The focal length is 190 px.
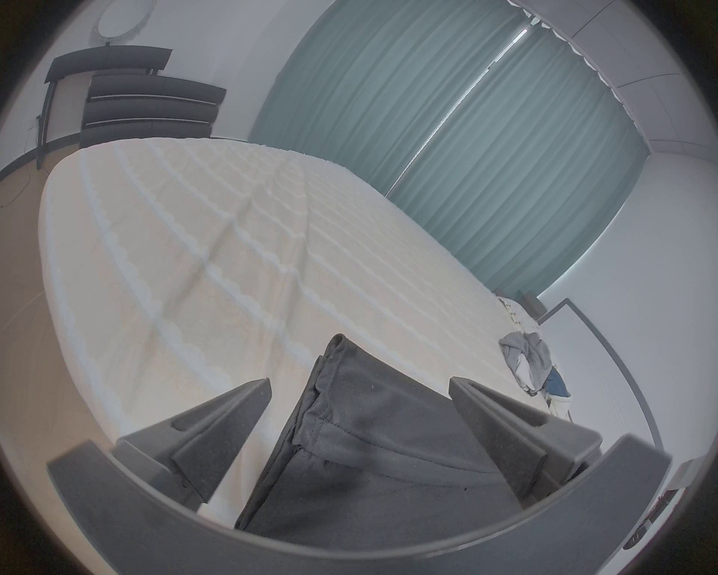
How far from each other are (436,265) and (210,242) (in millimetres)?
734

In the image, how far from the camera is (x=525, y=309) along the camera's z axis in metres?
1.423

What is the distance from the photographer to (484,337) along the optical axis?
0.533 metres

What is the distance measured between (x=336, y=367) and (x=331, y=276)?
15.0 centimetres

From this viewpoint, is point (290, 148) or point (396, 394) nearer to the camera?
point (396, 394)

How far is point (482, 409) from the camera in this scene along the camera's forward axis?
6.1 cm

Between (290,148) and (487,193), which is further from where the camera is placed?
(290,148)

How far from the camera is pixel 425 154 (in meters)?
1.290

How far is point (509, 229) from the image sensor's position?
4.321 feet

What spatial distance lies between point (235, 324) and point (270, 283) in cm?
6.9

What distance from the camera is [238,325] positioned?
161 mm

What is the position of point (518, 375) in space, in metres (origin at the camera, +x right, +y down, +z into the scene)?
(0.502, 0.272, 0.464)

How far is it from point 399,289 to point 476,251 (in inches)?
58.31

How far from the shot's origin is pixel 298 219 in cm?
34.0

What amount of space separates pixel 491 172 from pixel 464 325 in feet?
4.663

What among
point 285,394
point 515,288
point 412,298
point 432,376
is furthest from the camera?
point 515,288

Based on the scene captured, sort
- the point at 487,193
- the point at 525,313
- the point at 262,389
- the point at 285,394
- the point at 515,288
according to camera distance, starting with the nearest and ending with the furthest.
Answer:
the point at 262,389, the point at 285,394, the point at 525,313, the point at 487,193, the point at 515,288

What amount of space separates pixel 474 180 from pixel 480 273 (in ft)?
2.640

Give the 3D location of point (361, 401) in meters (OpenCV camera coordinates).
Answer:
(0.003, 0.105, 0.165)

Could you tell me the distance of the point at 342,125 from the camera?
1.352 metres

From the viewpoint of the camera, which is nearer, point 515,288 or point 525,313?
point 525,313

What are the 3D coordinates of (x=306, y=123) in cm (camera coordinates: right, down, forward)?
(-46.2, -149.2, 140.8)

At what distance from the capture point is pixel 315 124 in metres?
1.398
